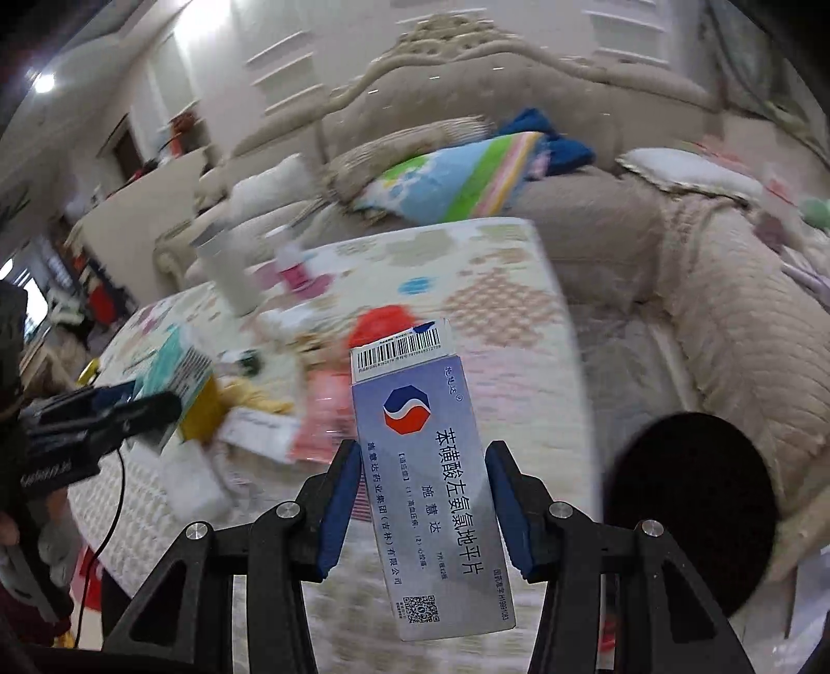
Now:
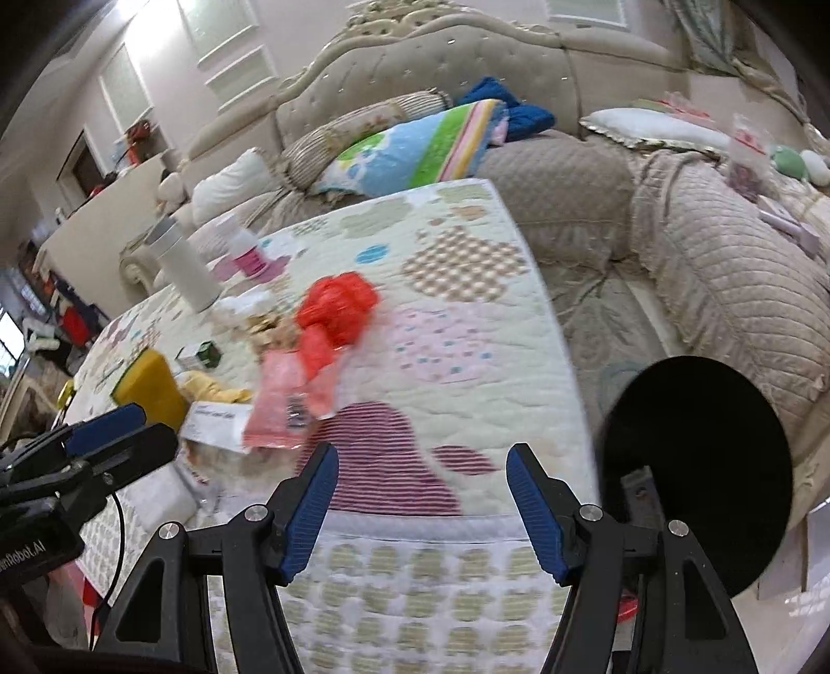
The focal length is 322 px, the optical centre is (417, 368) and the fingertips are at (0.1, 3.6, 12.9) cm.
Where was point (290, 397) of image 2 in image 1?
[336, 418]
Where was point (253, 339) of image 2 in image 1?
[301, 357]
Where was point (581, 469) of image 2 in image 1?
[589, 505]
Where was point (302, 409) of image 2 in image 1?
[347, 429]
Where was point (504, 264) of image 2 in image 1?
[539, 312]
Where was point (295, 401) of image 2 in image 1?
[341, 421]
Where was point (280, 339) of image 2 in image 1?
[328, 361]
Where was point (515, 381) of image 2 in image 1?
[540, 425]
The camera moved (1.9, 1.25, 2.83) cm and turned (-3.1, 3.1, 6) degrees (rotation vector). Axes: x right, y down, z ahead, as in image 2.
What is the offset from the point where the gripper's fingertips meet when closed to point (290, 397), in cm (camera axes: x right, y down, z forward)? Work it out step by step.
Match in image 1: (336, 418)
Lens distortion: too large to triangulate
Depth ~ 22.3 cm
Right of the camera ~ -9.4 cm
Down from the camera ~ 2.1 cm
Offset = (right, down, depth) - fingertips = (-9.4, 2.1, 22.3) - (0.1, 3.6, 12.9) = (-9.5, -1.5, 9.4) cm
Between the fingers? no
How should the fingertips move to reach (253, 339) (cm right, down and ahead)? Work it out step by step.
Match in image 1: (301, 357)
Lens distortion: too large to triangulate
Depth ~ 26.6 cm
Right of the camera ~ -15.0 cm
Down from the camera ~ -2.7 cm
Offset = (right, down, depth) - fingertips = (-15.0, -2.7, 26.6) - (0.1, 3.6, 12.9) = (-15.1, -6.3, 13.7) cm
Between the fingers? no
